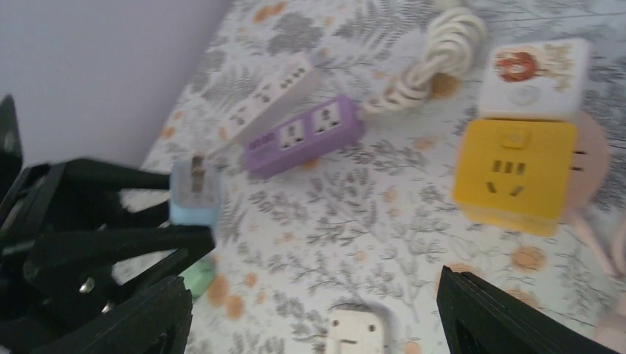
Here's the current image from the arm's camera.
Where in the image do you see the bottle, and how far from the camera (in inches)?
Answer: I'd need a view that shows the bottle, and this one doesn't.
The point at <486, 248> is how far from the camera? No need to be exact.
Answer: Looks like 10 in.
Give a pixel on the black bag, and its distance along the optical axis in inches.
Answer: I can't answer that: there isn't a black bag in the photo.
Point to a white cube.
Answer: <535, 77>
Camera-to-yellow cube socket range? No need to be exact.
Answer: 7 in or so.
